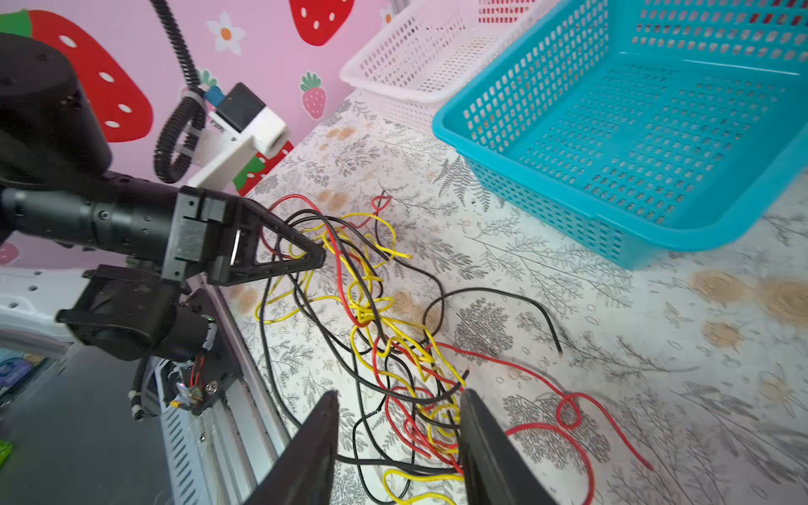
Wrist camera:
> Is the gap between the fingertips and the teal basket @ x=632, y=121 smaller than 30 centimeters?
nope
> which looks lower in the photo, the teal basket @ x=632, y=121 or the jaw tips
the jaw tips
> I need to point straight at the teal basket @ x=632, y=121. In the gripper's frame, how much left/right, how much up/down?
right: 28.8 centimeters, then up: 5.9 centimeters
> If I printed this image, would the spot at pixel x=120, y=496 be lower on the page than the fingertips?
yep
